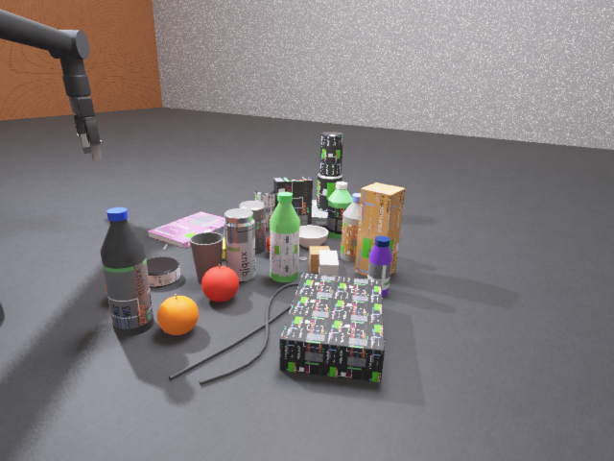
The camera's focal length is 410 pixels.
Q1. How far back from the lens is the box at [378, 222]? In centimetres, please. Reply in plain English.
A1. 88.3 cm or so.

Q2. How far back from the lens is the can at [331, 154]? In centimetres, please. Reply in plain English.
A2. 119.8 cm or so.

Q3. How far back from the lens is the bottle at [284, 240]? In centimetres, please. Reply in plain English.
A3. 86.9 cm or so.

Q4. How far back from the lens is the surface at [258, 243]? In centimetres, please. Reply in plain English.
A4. 102.6 cm or so.

